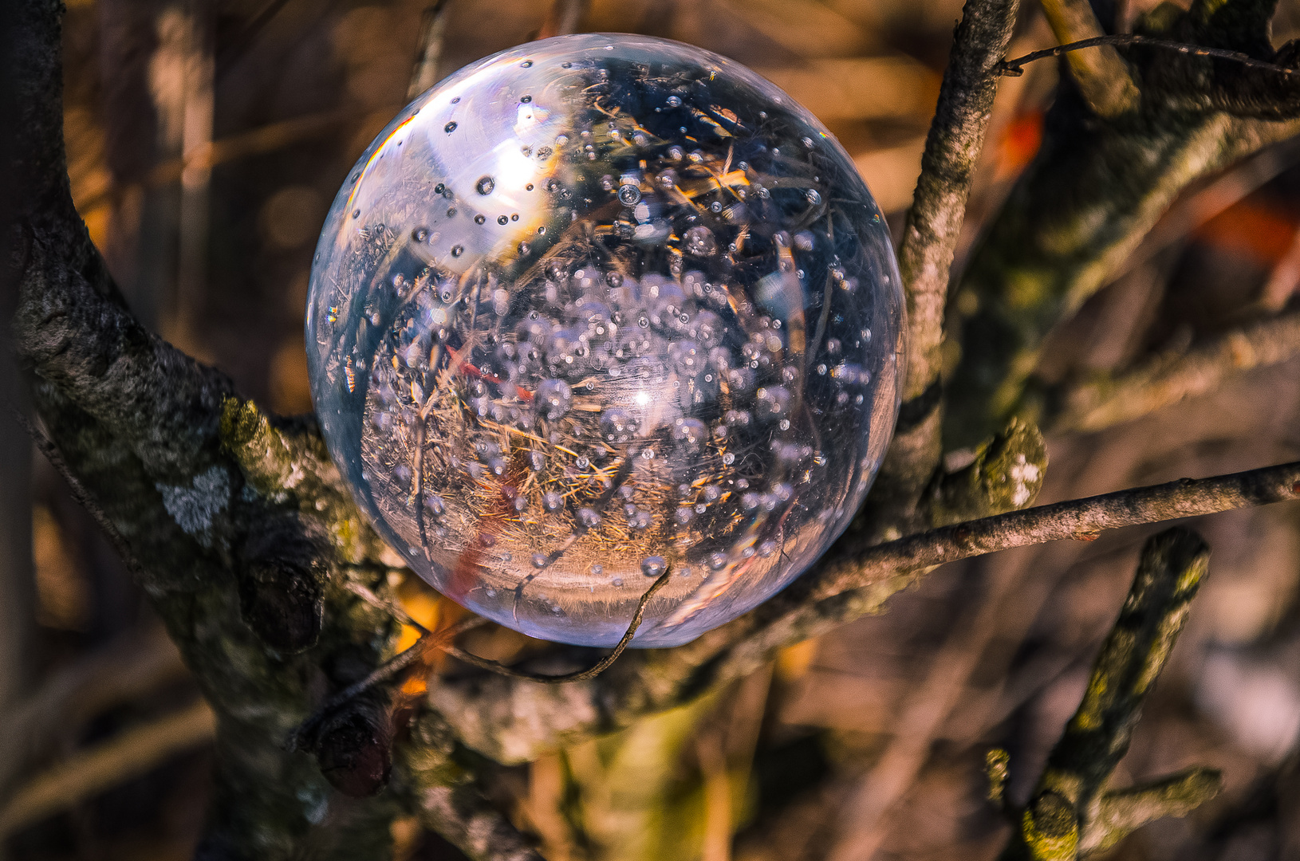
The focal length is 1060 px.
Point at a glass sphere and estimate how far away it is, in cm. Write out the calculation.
Location: (604, 336)
Edge pixels: (530, 45), (681, 642)
Apparent size = sqrt((681 - 530)^2 + (642 - 45)^2) = 616 px
True size: about 7.8 cm
Depth = focal length * true size / apparent size = 1060 * 7.8 / 616 = 13.4 cm
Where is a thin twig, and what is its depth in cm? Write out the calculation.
Location: (576, 674)
Edge pixels: (451, 656), (667, 580)
Apparent size = sqrt((667 - 451)^2 + (656 - 580)^2) = 229 px
True size: about 3.1 cm
Depth = focal length * true size / apparent size = 1060 * 3.1 / 229 = 14.3 cm
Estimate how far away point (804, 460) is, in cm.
13.6
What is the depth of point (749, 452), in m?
0.133
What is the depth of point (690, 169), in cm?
13.3
